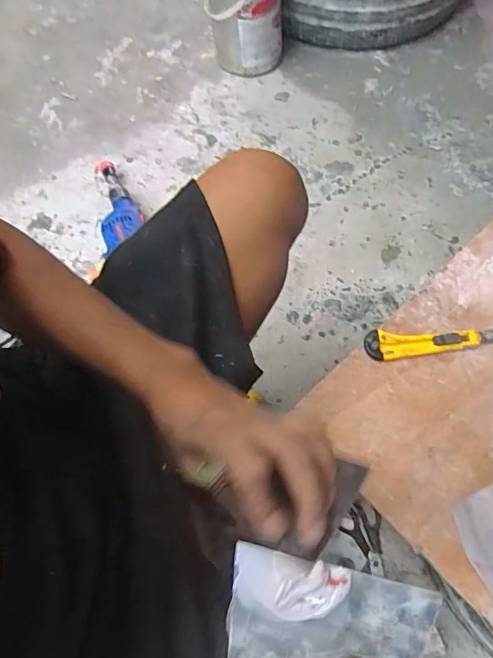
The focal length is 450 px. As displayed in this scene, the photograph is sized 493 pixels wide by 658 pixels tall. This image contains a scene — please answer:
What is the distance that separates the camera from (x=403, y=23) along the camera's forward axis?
3.821 feet

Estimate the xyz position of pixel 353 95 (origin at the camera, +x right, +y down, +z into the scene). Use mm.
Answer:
(279, -551, 1165)

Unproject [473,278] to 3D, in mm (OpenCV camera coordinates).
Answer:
(310, -61, 580)

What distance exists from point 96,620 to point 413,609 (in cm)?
24.0

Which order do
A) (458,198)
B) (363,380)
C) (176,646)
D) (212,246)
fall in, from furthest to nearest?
(458,198)
(363,380)
(212,246)
(176,646)

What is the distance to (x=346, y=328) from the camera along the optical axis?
85.8cm

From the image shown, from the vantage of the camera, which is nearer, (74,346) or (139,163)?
(74,346)

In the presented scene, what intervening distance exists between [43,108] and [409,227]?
87.3 cm

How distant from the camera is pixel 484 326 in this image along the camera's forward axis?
0.539 m

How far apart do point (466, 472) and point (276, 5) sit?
1053 millimetres

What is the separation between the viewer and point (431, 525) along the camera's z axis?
1.423 feet

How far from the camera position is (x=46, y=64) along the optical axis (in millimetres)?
1242

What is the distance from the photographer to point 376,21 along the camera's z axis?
1.143 meters

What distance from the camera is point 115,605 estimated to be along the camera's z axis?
33.1cm

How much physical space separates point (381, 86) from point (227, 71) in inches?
14.90

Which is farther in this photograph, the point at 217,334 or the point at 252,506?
the point at 217,334

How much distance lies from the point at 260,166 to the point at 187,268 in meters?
0.129

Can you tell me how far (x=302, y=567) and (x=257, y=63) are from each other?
3.951 feet

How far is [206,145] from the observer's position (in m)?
1.109

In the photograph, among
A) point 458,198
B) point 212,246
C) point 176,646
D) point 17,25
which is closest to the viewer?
point 176,646

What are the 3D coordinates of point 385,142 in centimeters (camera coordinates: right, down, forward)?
(33.6, -41.2, 107.0)

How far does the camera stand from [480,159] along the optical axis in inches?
41.21

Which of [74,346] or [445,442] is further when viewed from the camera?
[445,442]
